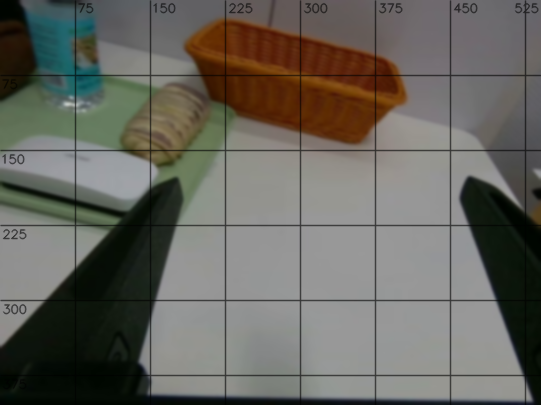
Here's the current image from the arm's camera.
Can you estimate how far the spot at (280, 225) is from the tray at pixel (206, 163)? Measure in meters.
0.114
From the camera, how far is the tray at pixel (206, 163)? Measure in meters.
0.406
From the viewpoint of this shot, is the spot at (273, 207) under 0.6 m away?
Yes
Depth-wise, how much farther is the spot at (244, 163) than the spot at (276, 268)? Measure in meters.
0.121
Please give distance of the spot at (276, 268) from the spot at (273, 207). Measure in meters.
0.082
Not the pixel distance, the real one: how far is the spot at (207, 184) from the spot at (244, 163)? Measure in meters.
0.064
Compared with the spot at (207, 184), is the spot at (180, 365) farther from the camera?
No
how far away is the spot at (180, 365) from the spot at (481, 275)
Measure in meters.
0.294
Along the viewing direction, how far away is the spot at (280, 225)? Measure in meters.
0.356
